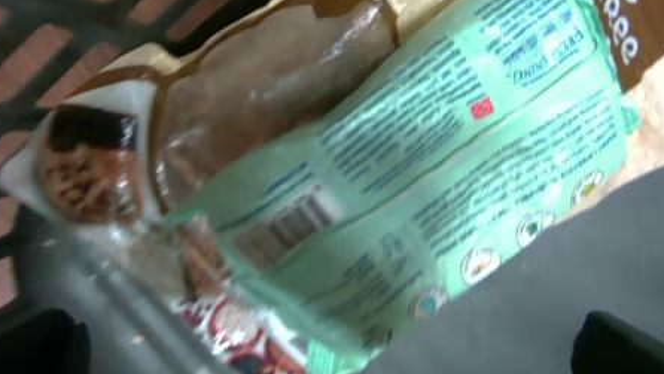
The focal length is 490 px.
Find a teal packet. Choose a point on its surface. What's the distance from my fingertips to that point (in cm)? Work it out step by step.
Where the fingertips would meet: at (307, 339), depth ≈ 9.5 cm
Teal packet: at (375, 210), depth ≈ 12.6 cm
Forward = object depth − fingertip depth = 12.6 − 9.5 = 3.1 cm
Right of the fingertips ≈ 1.7 cm
Down from the fingertips ≈ -2.3 cm
Straight-line distance = √(forward² + right² + down²) = √(3.1² + 1.7² + (-2.3)²) = 4.2 cm
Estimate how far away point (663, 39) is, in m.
0.153
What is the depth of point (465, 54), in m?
0.116
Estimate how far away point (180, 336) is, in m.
0.198
